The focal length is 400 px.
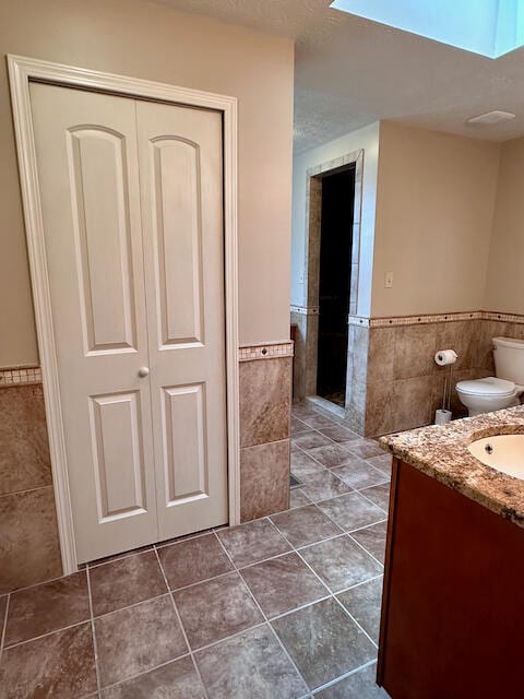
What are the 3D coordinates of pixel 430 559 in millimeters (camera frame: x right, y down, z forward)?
(452, 563, 1077)

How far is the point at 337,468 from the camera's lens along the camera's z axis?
279 cm

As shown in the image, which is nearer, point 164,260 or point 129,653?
point 129,653

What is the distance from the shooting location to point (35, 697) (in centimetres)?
129

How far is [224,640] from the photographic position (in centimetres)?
149

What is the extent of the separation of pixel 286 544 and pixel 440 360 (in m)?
2.02

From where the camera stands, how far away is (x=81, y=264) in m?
1.64

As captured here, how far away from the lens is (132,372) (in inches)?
70.7

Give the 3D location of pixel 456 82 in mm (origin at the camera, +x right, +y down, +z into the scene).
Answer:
(1075, -1473, 2219)

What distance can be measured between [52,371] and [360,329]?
7.35ft

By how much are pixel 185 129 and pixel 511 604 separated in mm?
1932

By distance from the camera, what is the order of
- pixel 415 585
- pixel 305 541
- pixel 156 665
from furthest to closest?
pixel 305 541
pixel 156 665
pixel 415 585

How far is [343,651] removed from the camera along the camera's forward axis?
1.45 m

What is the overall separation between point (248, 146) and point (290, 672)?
209 cm

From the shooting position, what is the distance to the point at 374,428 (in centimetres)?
326

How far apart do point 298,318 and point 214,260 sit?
2.26 metres

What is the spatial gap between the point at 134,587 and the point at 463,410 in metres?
2.98

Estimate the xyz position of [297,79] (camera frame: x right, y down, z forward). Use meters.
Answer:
(0.20, -1.49, 2.21)

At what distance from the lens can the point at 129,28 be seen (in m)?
1.56

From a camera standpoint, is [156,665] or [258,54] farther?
[258,54]

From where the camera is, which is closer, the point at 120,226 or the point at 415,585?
the point at 415,585

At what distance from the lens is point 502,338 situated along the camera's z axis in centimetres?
331

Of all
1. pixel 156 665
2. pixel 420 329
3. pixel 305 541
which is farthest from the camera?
pixel 420 329
